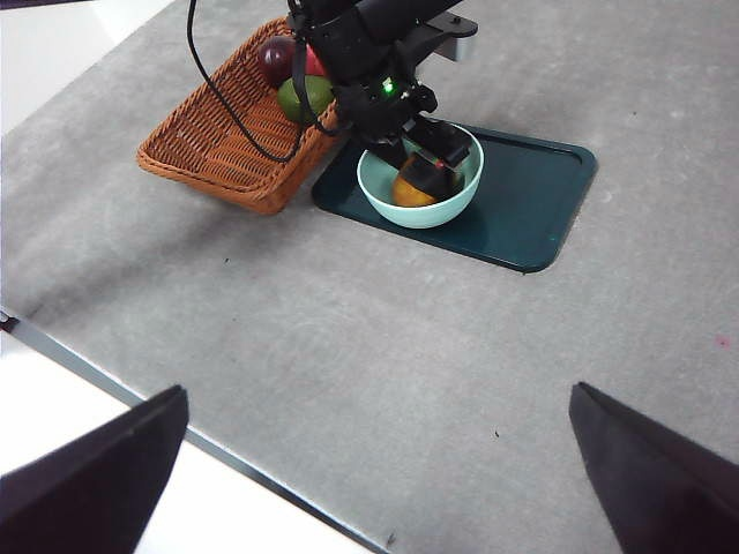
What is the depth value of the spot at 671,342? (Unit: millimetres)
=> 410
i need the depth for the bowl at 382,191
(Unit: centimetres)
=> 51.5
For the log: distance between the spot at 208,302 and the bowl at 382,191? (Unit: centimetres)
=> 20.5
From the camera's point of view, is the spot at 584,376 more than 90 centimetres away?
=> No
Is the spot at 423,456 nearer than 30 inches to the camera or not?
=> Yes
